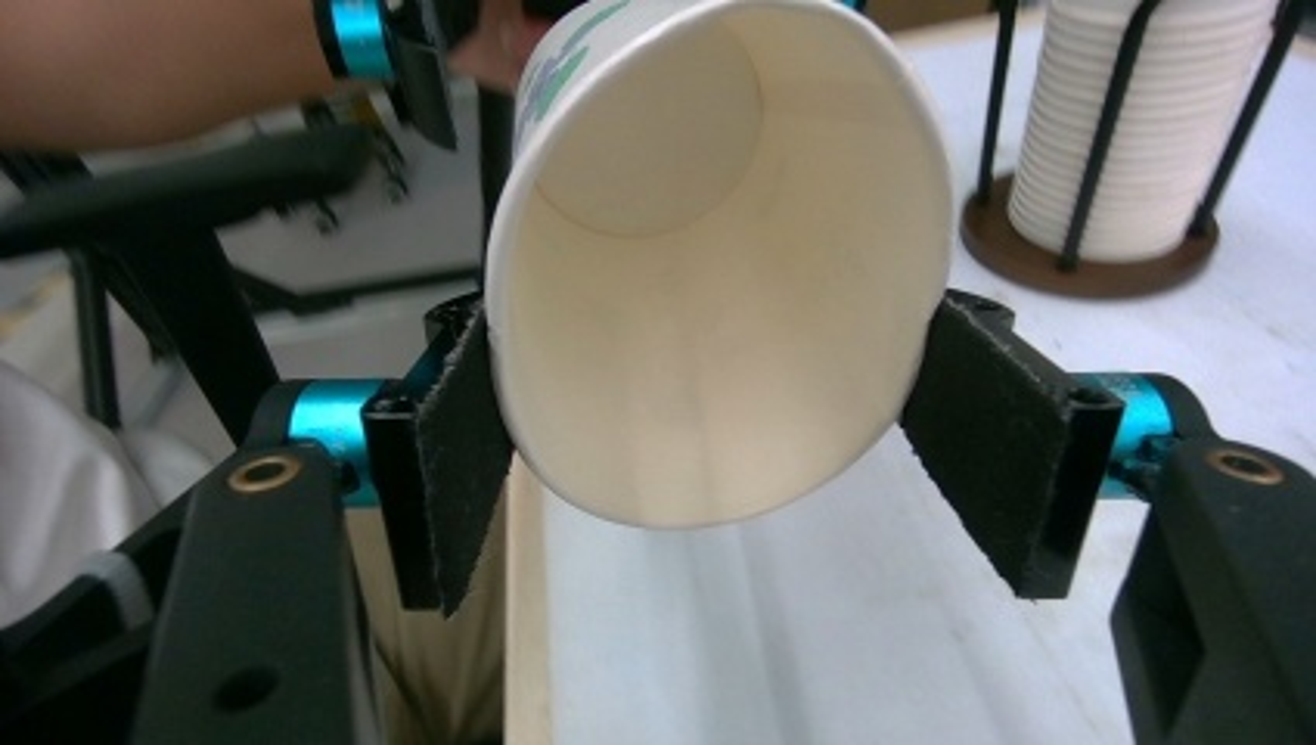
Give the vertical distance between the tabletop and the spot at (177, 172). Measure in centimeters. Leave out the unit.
6.3
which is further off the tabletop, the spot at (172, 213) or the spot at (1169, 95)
spot at (1169, 95)
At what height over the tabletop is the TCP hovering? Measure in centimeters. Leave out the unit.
11.6
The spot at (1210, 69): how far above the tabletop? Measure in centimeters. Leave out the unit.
8.8
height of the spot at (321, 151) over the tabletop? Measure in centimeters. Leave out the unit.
5.7
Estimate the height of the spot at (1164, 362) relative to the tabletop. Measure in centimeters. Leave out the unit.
0.0
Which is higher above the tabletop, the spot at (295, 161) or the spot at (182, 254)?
spot at (295, 161)
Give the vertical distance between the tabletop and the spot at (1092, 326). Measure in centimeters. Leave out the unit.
0.0
